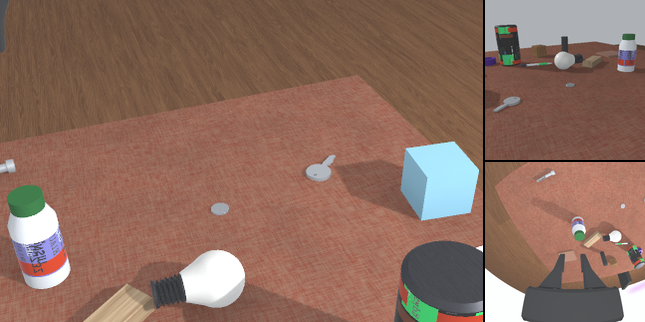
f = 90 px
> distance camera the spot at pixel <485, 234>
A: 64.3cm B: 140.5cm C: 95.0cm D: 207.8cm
B
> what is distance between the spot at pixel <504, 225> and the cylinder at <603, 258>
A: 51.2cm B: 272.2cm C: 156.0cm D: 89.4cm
C
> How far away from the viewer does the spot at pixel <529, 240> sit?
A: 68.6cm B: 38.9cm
B
